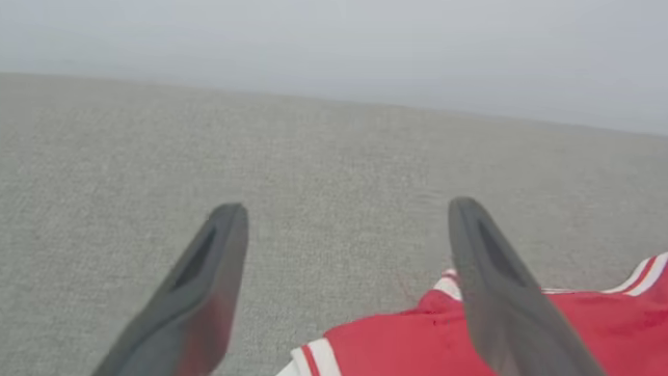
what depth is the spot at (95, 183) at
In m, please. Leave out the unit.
0.327
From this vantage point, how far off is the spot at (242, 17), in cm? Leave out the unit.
56.8
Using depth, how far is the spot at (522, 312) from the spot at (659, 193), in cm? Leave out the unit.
38.9
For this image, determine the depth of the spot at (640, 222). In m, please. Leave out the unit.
0.350
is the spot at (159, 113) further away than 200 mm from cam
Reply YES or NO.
YES
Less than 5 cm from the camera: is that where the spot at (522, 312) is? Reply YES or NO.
NO
